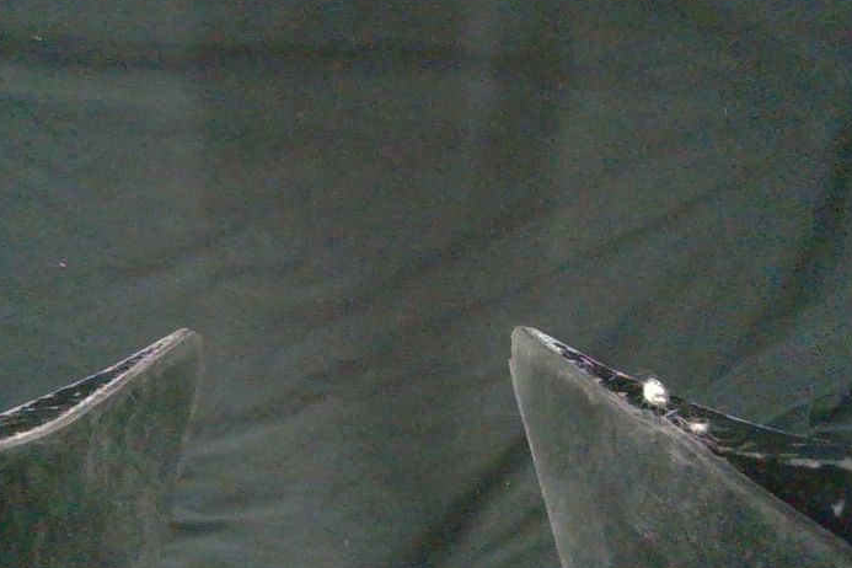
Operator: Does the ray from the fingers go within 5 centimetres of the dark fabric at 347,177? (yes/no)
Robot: Yes
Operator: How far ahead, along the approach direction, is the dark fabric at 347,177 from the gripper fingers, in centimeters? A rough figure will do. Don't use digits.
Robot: Ten centimetres
